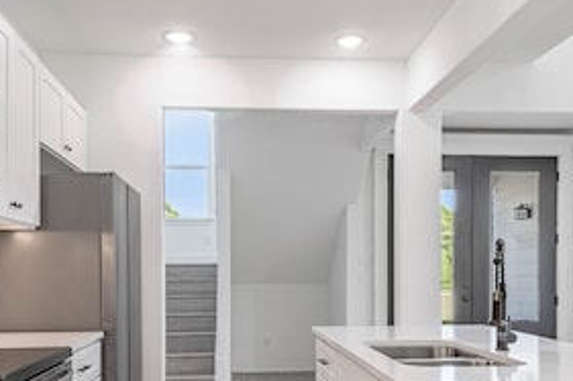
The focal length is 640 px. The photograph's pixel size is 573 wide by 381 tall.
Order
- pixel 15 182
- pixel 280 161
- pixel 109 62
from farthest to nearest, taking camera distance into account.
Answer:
pixel 280 161
pixel 109 62
pixel 15 182

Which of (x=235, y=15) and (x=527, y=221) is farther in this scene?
(x=527, y=221)

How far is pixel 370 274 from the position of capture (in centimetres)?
660

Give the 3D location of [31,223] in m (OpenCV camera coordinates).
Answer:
(-1.27, 0.17, 3.22)

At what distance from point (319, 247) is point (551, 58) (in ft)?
11.1

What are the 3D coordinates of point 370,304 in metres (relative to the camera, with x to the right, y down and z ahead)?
(0.85, 1.18, 6.47)

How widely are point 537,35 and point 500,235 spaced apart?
3.29 m

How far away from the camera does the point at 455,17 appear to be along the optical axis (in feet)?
12.0

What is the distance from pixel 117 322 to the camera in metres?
3.45

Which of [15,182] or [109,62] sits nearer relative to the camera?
[15,182]

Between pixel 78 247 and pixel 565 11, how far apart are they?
2.96 meters

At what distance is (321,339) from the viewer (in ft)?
10.5

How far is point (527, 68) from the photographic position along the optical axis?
4694 mm

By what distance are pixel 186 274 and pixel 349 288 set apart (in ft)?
5.78

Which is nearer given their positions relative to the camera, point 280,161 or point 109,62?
point 109,62

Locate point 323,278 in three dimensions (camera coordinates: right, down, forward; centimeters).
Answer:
(44, 106, 759)

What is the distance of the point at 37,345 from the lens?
2683 mm

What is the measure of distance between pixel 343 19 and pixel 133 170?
1.73 meters

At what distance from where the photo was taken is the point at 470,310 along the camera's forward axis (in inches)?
265

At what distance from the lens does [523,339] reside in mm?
2938

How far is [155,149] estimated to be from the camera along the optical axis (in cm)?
452

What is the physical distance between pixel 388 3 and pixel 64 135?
6.58 ft

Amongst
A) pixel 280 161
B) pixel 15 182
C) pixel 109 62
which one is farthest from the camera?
pixel 280 161
